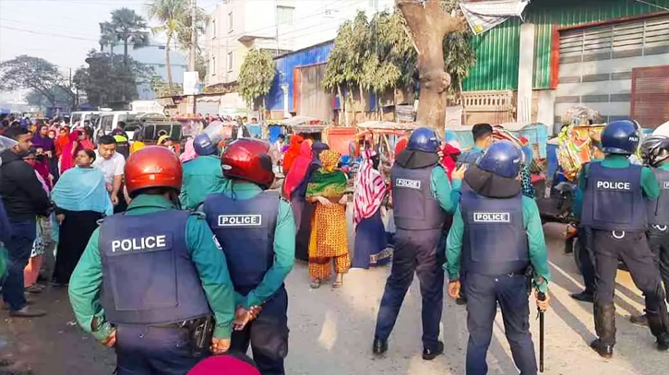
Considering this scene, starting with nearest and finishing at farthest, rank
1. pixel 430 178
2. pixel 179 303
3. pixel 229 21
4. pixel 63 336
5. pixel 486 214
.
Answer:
pixel 179 303 < pixel 486 214 < pixel 430 178 < pixel 63 336 < pixel 229 21

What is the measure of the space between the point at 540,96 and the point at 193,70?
3220 centimetres

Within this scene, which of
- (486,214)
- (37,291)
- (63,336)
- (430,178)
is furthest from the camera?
(37,291)

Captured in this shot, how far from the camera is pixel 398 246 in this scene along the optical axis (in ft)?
15.8

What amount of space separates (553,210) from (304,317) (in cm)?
409

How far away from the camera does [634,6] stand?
41.9 ft

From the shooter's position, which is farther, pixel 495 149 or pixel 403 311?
pixel 403 311

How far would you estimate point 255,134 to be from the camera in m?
23.9

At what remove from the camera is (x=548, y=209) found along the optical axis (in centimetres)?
821

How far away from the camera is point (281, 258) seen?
3.29 meters

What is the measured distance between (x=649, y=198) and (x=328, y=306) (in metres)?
3.32

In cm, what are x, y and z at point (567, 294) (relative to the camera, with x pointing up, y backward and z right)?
(-123, -668, 266)

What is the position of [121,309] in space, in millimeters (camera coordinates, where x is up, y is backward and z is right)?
(-564, -2701, -987)

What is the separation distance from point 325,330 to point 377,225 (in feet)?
6.99

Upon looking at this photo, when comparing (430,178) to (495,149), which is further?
(430,178)

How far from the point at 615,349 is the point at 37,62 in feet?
259

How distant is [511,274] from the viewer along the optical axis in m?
3.76

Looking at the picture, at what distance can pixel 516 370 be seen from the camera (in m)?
4.63

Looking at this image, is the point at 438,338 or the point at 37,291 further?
the point at 37,291

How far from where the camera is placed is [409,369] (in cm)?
473

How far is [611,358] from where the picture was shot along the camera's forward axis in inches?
192

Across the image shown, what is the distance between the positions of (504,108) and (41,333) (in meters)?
13.3

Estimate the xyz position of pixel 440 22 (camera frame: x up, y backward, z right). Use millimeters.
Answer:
(3461, -12219, 2224)
